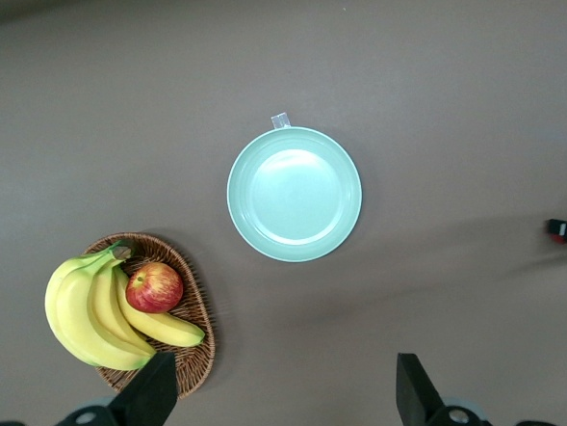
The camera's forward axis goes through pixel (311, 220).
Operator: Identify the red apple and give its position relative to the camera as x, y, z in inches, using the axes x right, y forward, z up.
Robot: (-8.7, 20.7, -3.8)
